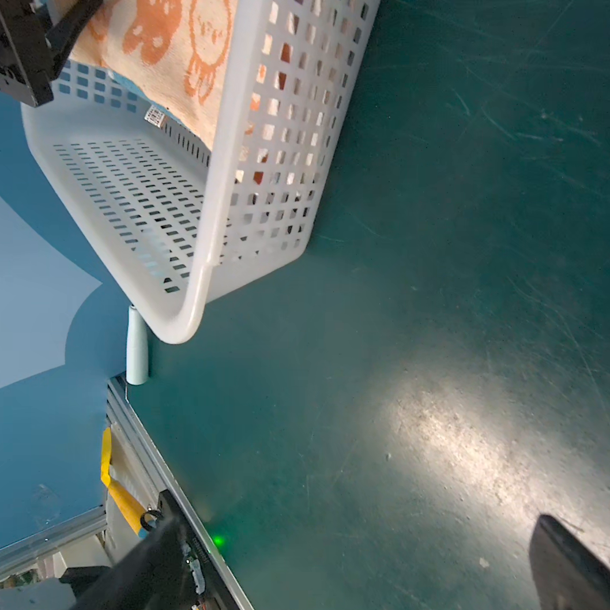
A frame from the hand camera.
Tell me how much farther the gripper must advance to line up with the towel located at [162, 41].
0.240 m

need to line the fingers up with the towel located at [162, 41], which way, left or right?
left

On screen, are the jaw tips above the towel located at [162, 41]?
no

